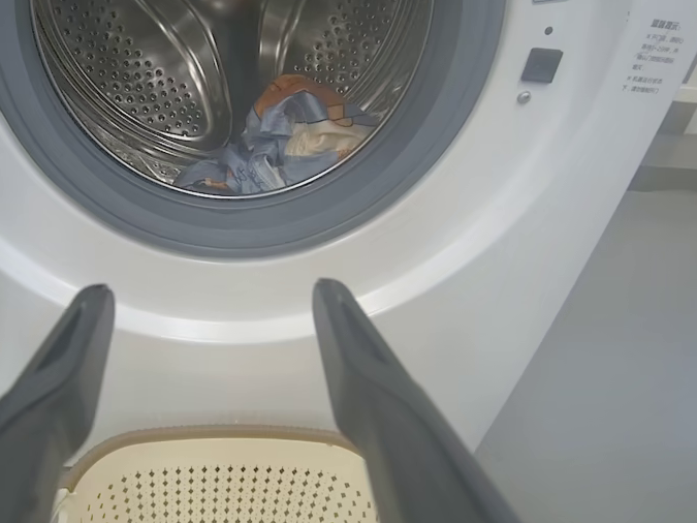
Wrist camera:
### Which would the camera see as farther away: point column 476, row 67 or point column 666, row 216?
That would be point column 666, row 216.

### Which would the camera see as farther away: point column 523, row 411 or point column 467, row 105?
That would be point column 523, row 411.

### Which would the camera see as farther away: point column 666, row 412 or point column 455, row 239?
That would be point column 666, row 412.

### I want to know how far point column 56, row 306 is from the camera. No need to be exact.
That's 35 centimeters.

### Point column 666, row 216 is how far from point column 666, row 412? No need to be exact.
Close to 70 centimeters.

